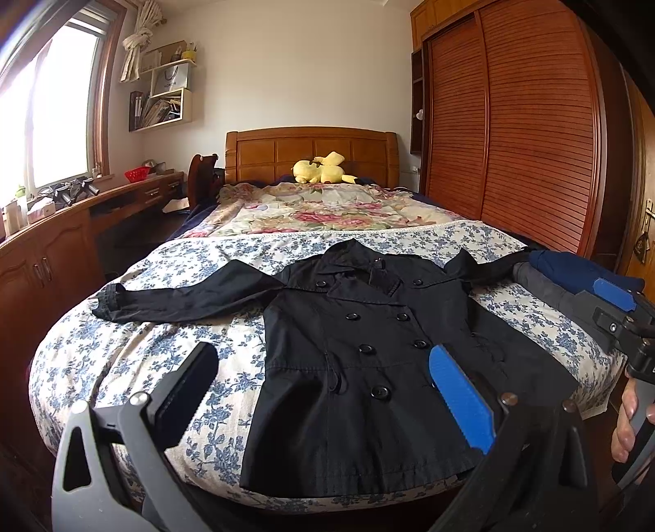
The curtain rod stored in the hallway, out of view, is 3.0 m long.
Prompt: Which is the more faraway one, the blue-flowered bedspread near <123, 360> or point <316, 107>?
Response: point <316, 107>

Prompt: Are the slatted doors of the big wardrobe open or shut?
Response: Shut

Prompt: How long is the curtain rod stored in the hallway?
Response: 3.0 m

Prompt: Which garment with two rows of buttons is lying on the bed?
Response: A double-breasted coat

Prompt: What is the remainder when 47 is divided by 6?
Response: 5

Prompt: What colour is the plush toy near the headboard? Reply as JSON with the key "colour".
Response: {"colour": "yellow"}

